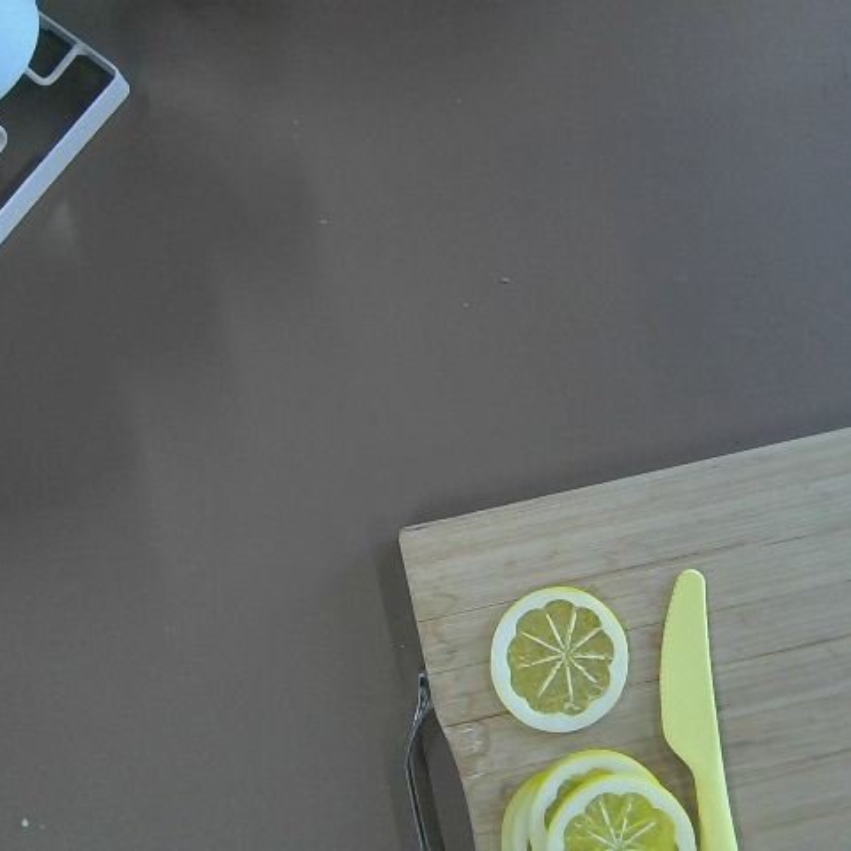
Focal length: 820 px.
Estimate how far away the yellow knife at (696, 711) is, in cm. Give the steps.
Actual size ≈ 2.4 cm
Endpoints: (659, 716), (717, 709)
Apparent size = √((717 - 659)² + (716 - 709)²) = 58 px
Depth = focal length × actual size / apparent size = 820 × 2.4 / 58 = 33.9 cm
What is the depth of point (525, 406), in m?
0.38
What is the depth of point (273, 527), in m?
0.38
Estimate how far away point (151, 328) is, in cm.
39.0
